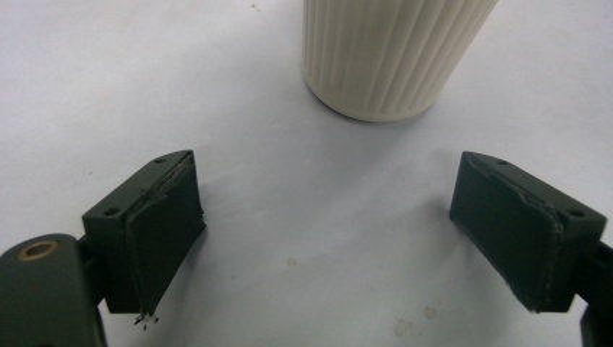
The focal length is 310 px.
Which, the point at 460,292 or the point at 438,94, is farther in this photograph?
the point at 438,94

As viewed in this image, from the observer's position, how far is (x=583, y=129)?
121 mm

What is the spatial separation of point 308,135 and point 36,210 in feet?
0.306

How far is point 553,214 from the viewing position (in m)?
0.061

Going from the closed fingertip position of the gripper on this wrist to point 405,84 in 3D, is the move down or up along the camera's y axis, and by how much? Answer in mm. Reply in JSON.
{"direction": "up", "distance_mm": 35}

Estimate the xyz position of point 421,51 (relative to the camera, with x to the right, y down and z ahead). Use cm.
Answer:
(3.3, -3.5, 8.9)

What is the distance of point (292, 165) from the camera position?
11.0 centimetres

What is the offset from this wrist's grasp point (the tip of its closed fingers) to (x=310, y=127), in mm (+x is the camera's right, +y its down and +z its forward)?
(-9, -23, 5)

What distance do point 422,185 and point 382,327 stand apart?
0.158ft

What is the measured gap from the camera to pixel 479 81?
130 mm

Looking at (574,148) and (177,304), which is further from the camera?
(574,148)

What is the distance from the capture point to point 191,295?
9.2 centimetres

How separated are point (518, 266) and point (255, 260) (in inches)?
2.71

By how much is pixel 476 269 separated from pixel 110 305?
0.100 metres

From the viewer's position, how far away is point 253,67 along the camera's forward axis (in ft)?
0.421

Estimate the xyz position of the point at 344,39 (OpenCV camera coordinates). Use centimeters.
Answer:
(1.2, -3.9, 9.1)

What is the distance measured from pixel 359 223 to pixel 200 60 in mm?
92

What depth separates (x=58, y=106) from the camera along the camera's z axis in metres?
0.117

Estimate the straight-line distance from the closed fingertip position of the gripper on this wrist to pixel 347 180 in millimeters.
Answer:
7

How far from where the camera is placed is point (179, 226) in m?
0.079

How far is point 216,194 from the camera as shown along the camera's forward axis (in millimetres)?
105

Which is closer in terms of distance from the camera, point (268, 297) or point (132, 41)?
point (268, 297)

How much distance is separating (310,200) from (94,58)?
0.107 m

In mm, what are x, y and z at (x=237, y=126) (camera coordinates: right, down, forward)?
(-25, -17, 116)

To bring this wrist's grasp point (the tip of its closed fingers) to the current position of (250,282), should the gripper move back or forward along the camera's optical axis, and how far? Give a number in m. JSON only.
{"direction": "back", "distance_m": 0.019}
